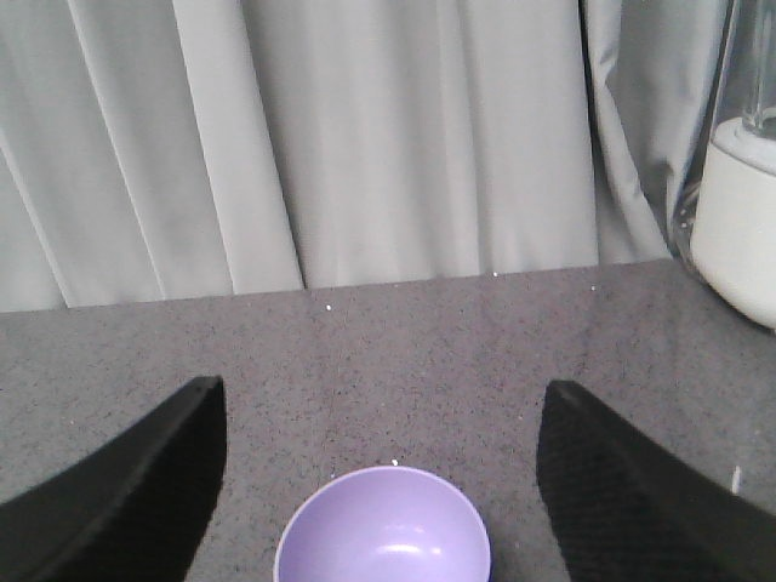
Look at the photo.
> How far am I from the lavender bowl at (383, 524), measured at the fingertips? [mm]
341
